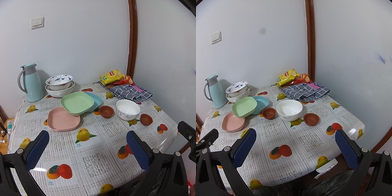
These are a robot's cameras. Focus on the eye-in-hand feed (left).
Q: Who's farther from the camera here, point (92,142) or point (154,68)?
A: point (154,68)
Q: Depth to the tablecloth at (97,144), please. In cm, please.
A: 30.4
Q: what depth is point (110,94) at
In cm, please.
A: 61.6
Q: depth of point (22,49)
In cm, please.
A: 40.9
